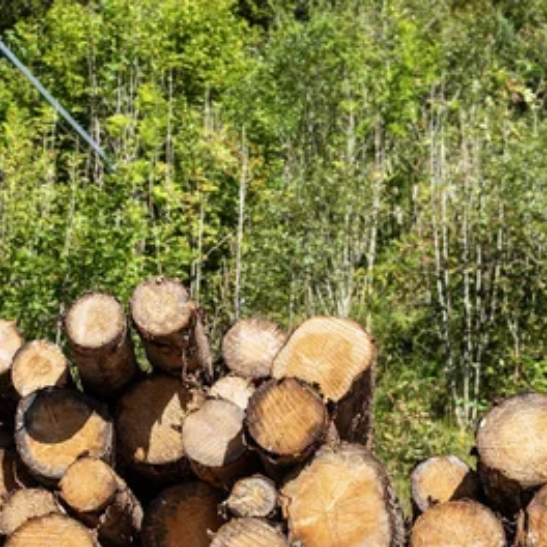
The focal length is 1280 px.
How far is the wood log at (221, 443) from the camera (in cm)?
376.4
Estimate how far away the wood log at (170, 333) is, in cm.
380.5
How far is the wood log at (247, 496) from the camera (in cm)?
361.7
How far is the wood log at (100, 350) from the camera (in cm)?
385.5
